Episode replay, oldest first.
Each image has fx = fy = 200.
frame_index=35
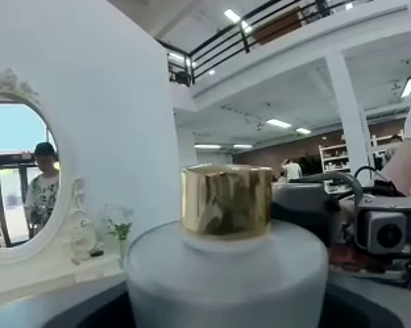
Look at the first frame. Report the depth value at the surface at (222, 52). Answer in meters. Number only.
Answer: 3.18
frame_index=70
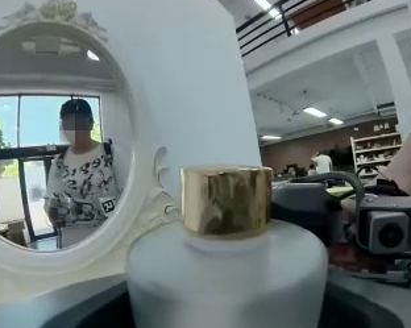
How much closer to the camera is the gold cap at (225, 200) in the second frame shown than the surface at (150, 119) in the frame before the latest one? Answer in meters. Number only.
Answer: 1.03
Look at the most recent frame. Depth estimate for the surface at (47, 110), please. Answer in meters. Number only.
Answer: 0.43
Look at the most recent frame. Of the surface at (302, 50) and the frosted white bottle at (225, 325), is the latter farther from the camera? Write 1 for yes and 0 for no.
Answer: 0
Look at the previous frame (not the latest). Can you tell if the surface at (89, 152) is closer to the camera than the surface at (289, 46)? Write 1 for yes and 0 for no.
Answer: 1
